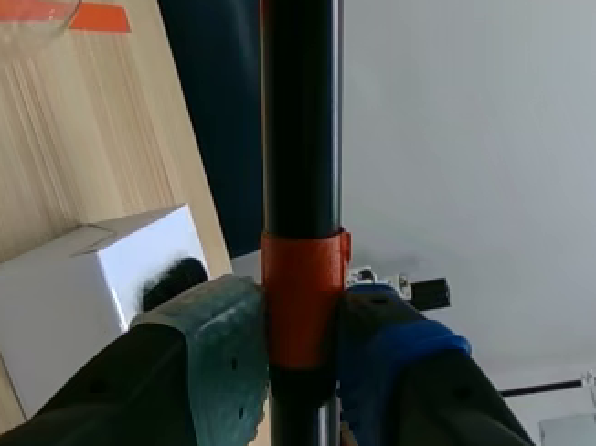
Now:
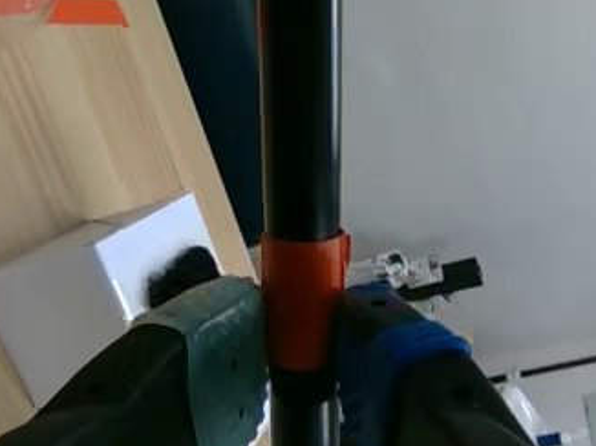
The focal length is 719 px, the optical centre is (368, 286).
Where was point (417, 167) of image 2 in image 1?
[393, 186]
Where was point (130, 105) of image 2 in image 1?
[128, 112]
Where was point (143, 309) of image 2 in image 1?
[139, 313]
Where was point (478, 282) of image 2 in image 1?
[445, 303]
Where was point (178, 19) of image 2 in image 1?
[177, 29]
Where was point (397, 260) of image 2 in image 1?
[368, 276]
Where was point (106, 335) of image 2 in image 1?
[101, 340]
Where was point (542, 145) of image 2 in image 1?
[516, 174]
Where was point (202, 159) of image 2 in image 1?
[192, 169]
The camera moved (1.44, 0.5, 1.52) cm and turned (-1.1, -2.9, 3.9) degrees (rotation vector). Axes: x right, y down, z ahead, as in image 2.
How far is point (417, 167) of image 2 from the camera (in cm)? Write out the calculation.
In image 1: (393, 186)
Lens distortion: small
Corrected for the turn = (393, 186) rotated by (1.1, 2.9, -3.9) degrees = (422, 169)
Disparity in x = 422 - 417 = 5 px, too small to triangulate
Depth: about 184.9 cm
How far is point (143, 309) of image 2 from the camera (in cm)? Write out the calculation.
In image 1: (139, 313)
Lens distortion: small
Corrected for the turn = (139, 313) rotated by (1.1, 2.9, -3.9) degrees = (180, 313)
Disparity in x = 180 - 143 = 37 px
Pixels from centre = 180 - 368 = -188 px
Depth = (focal length * move right - pixels from centre * move ahead) / disparity = (719 * 1.44 - (-188) * 1.52) / 37 = (1035.36 - (-285.76)) / 37 = 1321.12 / 37 = 35.7 cm
